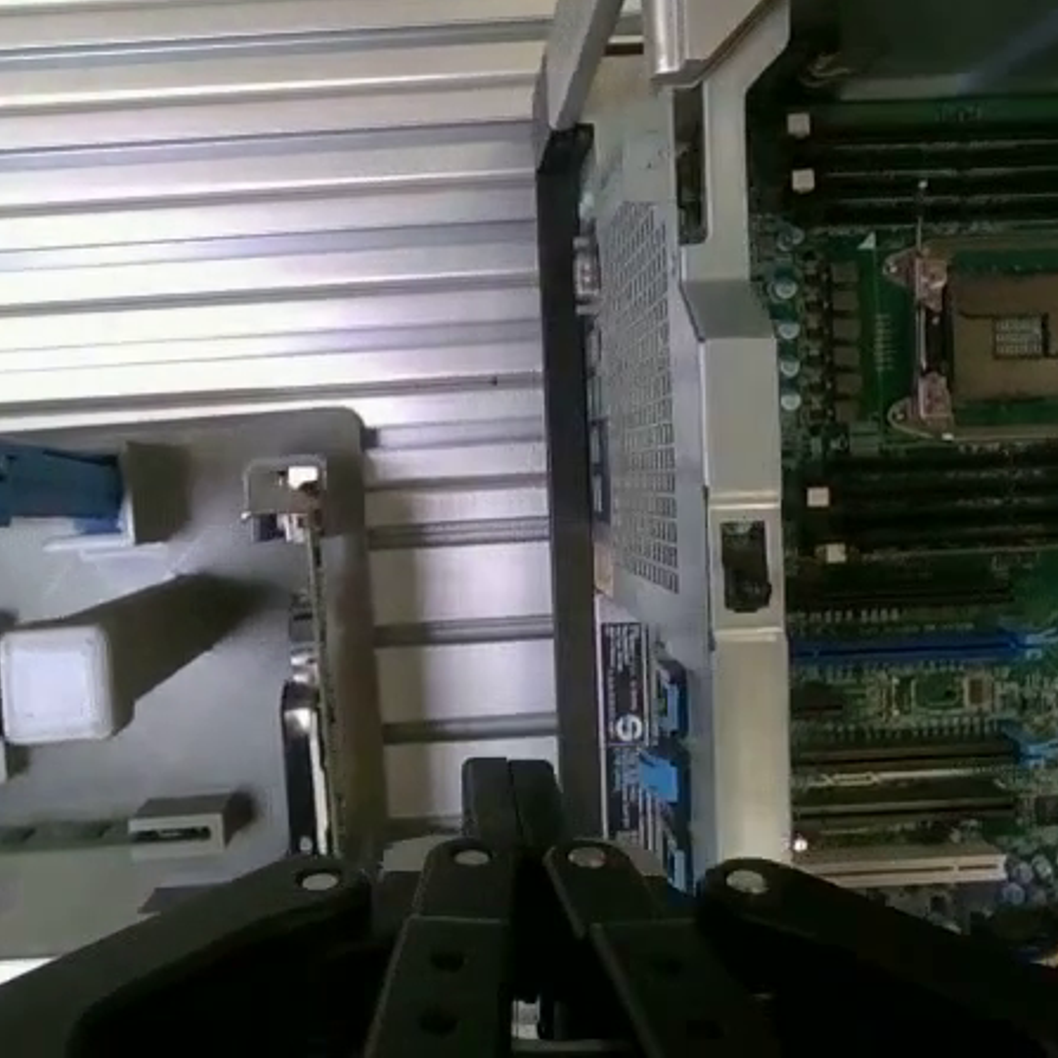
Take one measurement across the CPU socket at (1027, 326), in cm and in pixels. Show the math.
True size ≈ 7.2 cm
Opposite edges: (1025, 250), (1030, 441)
Size in pixels = √((1030 − 1025)² + (441 − 250)²) = 191 px
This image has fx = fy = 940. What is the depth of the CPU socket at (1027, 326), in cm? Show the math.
Depth = focal length × true size / size in pixels = 940 × 7.2 / 191 = 35.4 cm
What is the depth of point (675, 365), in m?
0.22
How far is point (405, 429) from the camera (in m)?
0.37
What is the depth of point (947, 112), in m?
0.35
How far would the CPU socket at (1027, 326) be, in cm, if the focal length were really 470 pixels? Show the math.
Depth = focal length × true size / size in pixels = 470 × 7.2 / 191 = 17.7 cm
